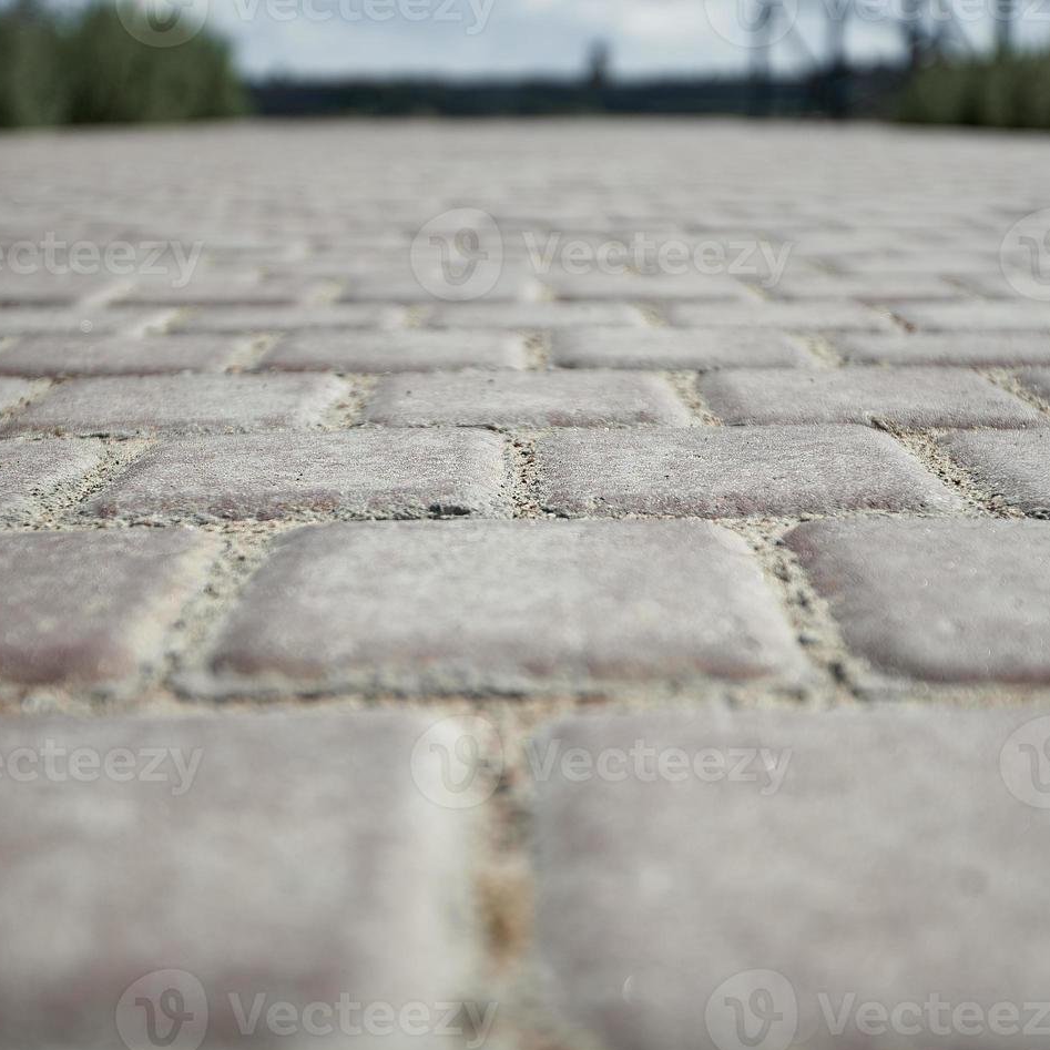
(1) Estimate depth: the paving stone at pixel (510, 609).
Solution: 0.619 m
